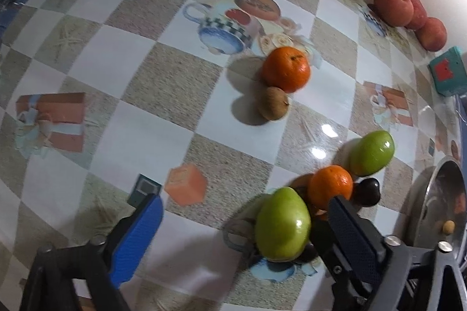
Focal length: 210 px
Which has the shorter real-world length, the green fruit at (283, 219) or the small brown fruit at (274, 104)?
The small brown fruit.
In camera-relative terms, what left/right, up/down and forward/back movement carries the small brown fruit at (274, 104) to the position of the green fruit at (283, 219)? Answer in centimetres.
0.3 cm to the right, 7.6 cm down, 2.9 cm back.
